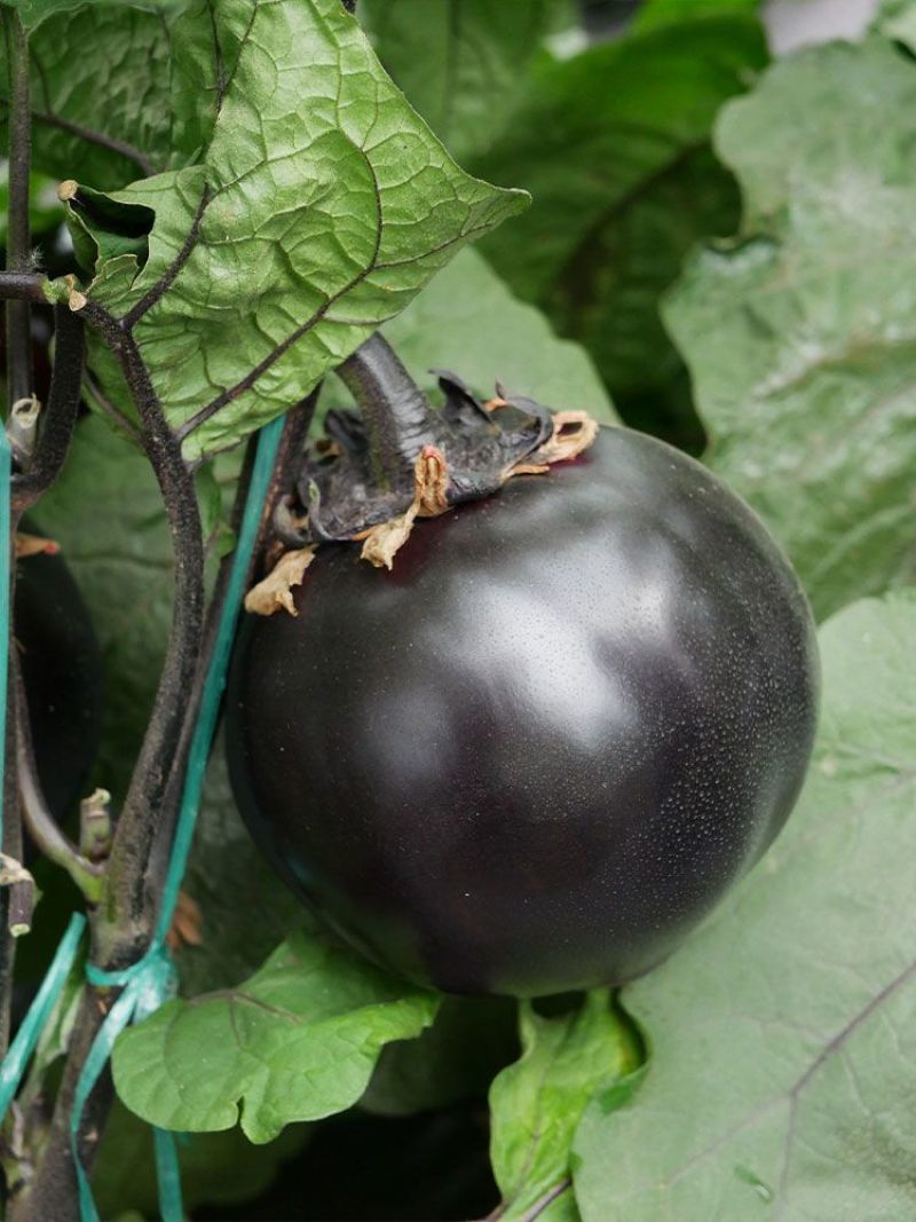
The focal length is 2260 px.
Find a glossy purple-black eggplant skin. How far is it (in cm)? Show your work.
Pixel: (530, 727)
Edge pixels: (276, 864), (794, 581)
Apparent span = √((794 - 276)² + (864 - 581)²) = 590 px
True span ≈ 12.0 cm
Distance from the camera = focal length · true span / apparent span = 2260 · 12.0 / 590 = 46.0 cm
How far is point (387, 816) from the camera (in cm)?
45.2
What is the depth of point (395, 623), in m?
0.456
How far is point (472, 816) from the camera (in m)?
0.448
